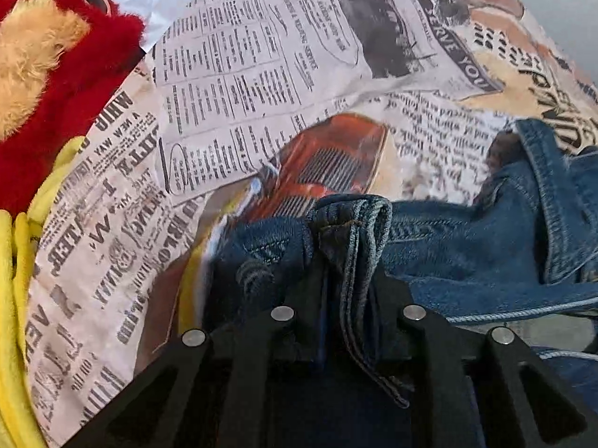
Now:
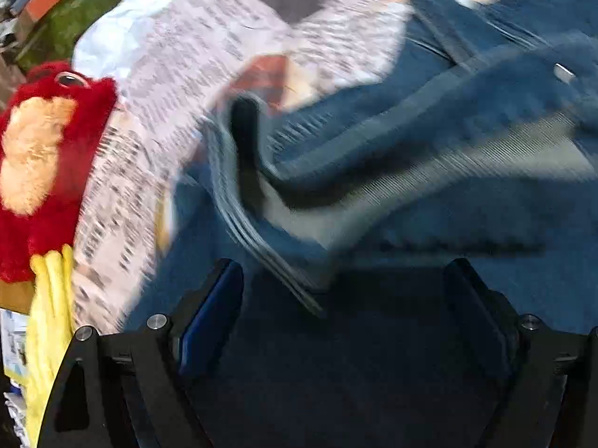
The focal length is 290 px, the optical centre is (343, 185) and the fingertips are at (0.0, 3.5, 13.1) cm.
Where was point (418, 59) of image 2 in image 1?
[520, 209]
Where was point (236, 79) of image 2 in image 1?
[322, 128]
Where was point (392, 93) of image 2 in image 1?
[489, 239]
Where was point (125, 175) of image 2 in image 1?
[126, 173]
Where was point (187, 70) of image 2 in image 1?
[243, 67]
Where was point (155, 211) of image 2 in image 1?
[161, 248]
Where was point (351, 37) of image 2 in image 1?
[447, 136]
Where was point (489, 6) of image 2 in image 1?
[571, 164]
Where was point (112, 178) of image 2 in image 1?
[108, 169]
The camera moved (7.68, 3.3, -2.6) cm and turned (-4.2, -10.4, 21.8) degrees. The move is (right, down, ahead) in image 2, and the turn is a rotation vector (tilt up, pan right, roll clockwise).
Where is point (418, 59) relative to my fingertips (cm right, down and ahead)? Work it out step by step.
Match in image 1: (520, 209)
Lens distortion: too large to triangulate
Depth ≈ 14.5 cm
Right of the camera ≈ 4.1 cm
Down from the camera ≈ -6.9 cm
From the fingertips = (right, down, depth) - fingertips = (4.1, -6.9, 14.5) - (0.0, 3.5, 13.1) = (4.1, -10.4, 1.4) cm
Would closing now pinch that exact spot? no
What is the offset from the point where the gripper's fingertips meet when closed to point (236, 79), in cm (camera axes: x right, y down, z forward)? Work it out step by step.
Match in image 1: (322, 128)
Lens distortion: too large to triangulate
Depth ≈ 17.9 cm
Right of the camera ≈ -7.3 cm
Down from the camera ≈ -7.2 cm
From the fingertips = (right, down, depth) - fingertips = (-7.3, -7.2, 17.9) - (0.0, 3.5, 13.1) = (-7.3, -10.7, 4.8) cm
Would closing now pinch that exact spot? no
